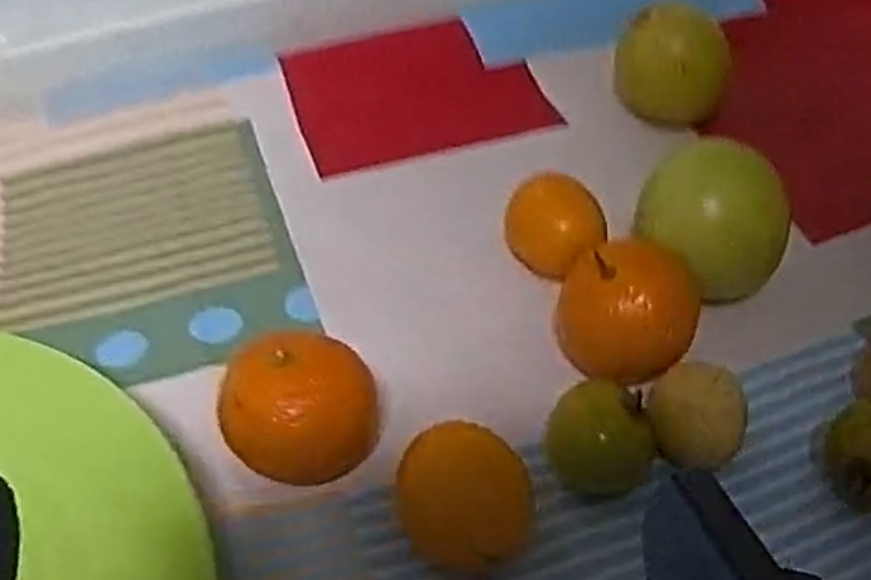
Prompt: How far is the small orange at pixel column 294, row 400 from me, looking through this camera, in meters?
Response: 0.227 m.

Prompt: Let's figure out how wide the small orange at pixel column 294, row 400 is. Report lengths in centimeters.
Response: 4.1 cm.

